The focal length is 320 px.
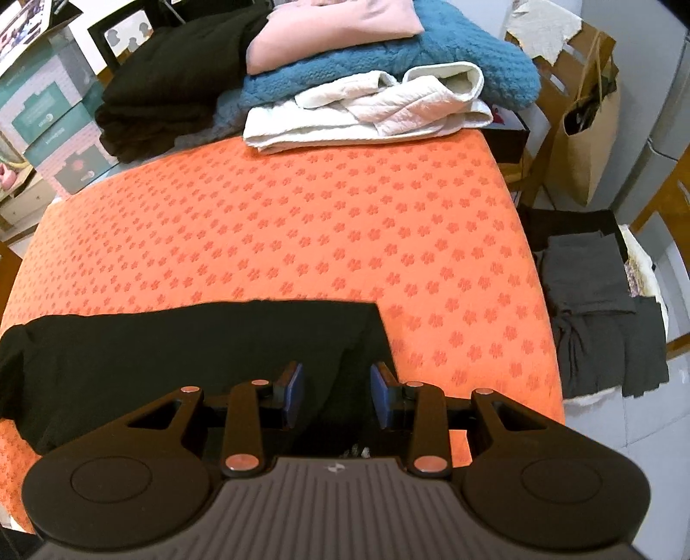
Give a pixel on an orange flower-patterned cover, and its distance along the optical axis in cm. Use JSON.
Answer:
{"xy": [302, 216], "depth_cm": 30.5}

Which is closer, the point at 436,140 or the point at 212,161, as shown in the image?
the point at 436,140

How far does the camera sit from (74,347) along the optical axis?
0.260 meters

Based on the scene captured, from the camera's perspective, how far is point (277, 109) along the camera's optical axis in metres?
0.337

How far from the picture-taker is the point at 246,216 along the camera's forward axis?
316 millimetres

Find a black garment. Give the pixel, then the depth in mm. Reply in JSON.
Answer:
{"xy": [195, 357], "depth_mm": 232}

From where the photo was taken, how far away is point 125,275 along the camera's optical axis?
31.4 cm

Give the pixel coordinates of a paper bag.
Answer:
(590, 129)

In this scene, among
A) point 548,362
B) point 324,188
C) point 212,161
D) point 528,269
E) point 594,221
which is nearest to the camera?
point 548,362

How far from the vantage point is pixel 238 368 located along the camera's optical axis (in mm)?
217

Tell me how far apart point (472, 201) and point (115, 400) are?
0.381 m

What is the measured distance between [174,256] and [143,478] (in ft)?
1.006

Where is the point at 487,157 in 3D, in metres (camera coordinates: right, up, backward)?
(0.173, 0.154, -0.310)

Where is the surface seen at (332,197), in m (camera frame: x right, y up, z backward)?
(-0.002, 0.095, -0.310)

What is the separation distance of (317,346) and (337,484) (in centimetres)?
16.3

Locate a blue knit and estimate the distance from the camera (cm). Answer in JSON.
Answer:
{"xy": [387, 65], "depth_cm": 27.6}

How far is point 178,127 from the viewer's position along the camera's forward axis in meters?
0.356

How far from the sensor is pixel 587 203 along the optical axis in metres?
0.607

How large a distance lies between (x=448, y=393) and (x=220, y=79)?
1.288ft

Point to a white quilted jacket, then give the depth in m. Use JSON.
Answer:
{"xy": [366, 113], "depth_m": 0.304}

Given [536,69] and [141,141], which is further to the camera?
[141,141]

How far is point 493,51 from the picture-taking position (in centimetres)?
25.2
